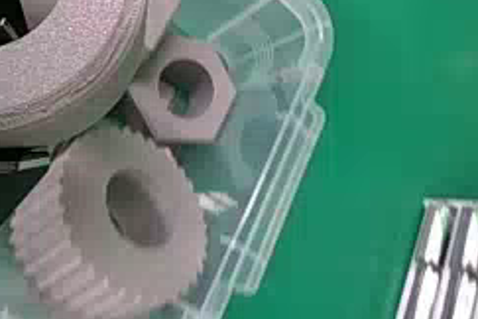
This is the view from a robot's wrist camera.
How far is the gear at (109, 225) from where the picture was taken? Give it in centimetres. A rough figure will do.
Its depth is about 22 centimetres.
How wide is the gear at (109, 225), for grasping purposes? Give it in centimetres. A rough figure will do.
11 centimetres wide.
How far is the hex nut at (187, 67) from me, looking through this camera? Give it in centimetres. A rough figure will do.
I'd estimate 37 centimetres.
